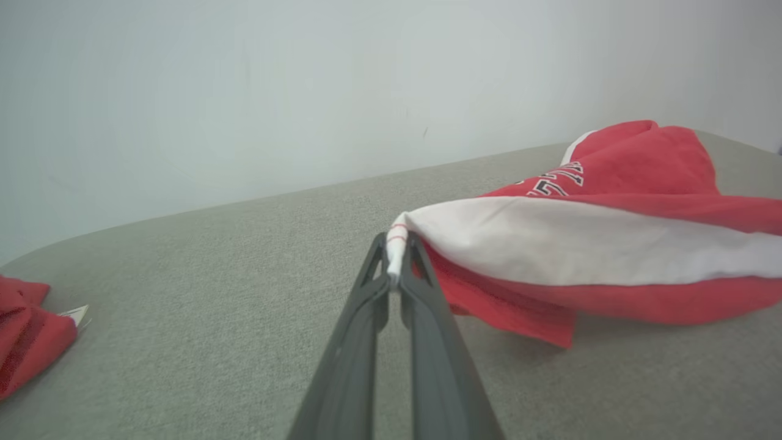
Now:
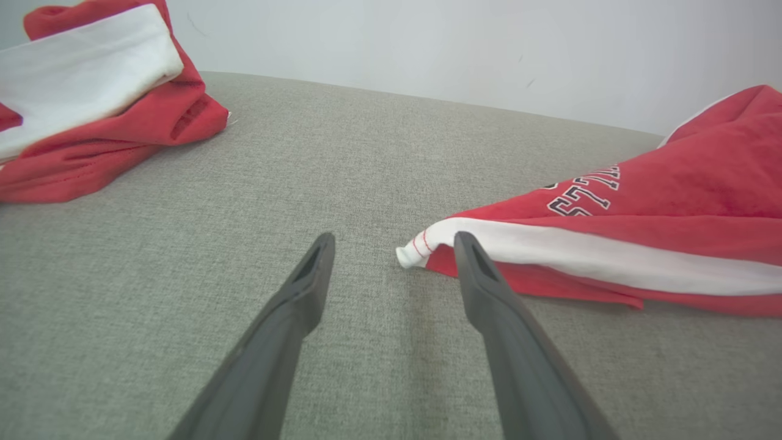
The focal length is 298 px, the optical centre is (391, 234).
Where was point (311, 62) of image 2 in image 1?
[200, 181]
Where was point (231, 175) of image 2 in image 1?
[80, 411]
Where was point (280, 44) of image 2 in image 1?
[160, 175]
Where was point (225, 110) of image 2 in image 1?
[68, 319]
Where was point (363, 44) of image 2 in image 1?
[246, 150]
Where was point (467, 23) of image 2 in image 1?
[340, 101]
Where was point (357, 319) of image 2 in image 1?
out of view
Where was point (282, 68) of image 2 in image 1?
[171, 196]
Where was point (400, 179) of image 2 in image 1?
[282, 338]
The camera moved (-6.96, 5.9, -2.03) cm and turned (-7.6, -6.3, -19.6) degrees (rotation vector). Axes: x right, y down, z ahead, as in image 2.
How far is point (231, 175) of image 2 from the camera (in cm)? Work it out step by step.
Match in image 1: (80, 411)
Lens distortion: too large to triangulate
Estimated depth ≈ 21.0 cm
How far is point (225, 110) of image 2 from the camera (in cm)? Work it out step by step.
Match in image 1: (68, 319)
Lens distortion: too large to triangulate
Estimated depth ≈ 24.0 cm
